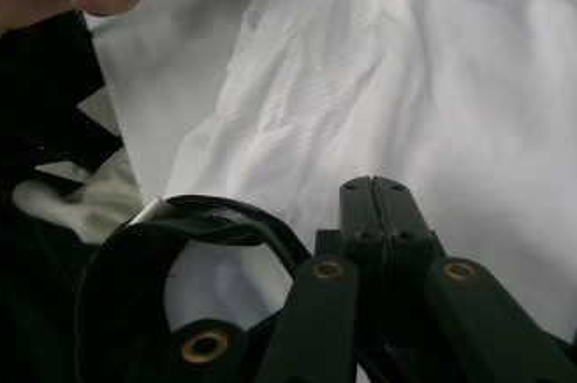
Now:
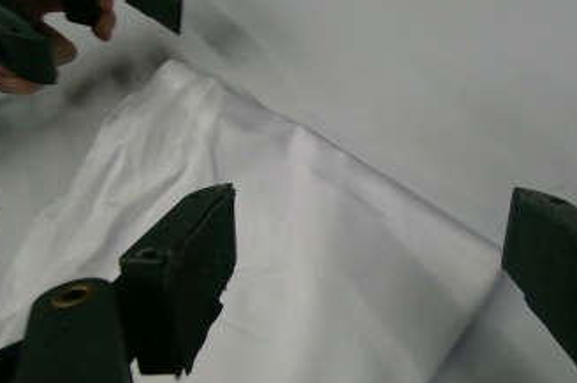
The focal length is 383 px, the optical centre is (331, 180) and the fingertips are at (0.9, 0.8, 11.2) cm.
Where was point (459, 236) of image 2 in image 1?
out of view
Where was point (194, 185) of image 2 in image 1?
[399, 74]
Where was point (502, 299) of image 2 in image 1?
out of view
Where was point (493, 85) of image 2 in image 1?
out of view
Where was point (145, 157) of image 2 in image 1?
[327, 50]
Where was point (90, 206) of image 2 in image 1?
[254, 119]
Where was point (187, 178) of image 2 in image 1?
[388, 68]
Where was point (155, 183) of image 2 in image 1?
[347, 84]
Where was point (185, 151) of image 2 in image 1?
[380, 34]
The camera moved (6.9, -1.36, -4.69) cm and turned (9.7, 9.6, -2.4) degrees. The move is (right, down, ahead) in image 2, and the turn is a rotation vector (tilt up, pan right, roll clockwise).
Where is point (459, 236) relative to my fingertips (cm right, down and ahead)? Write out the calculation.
In image 1: out of view, so can't triangulate
Depth by eye ≈ 15.0 cm
Right of the camera = (x - centre x) * depth / focal length = (459 - 331) * 15.0 / 383 = 5.0 cm
Down from the camera = (y - centre y) * depth / focal length = (236 - 180) * 15.0 / 383 = 2.2 cm
Offset = (right, down, depth) - fingertips = (5.0, 2.2, 15.0) - (0.9, 0.8, 11.2) = (4.1, 1.4, 3.8) cm
Between the fingers? no
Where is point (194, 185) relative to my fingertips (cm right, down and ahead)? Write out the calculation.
In image 1: (399, 74)
Lens distortion: small
Corrected for the turn = (399, 74) rotated by (-9.7, -9.6, 2.4) degrees = (336, 144)
Disparity in x = 336 - 194 = 142 px
Pixels from centre = 336 - 331 = 5 px
Depth = (focal length * move right - pixels from centre * move ahead) / disparity = (383 * 6.9 - 5 * (-4.69)) / 142 = (2642.7 - (-23.45)) / 142 = 2666.15 / 142 = 18.8 cm
Right of the camera = (x - centre x) * depth / focal length = (194 - 331) * 18.8 / 383 = -6.7 cm
Down from the camera = (y - centre y) * depth / focal length = (185 - 180) * 18.8 / 383 = 0.2 cm
Offset = (right, down, depth) - fingertips = (-6.7, 0.2, 18.8) - (0.9, 0.8, 11.2) = (-7.6, -0.6, 7.6) cm
Between the fingers? no
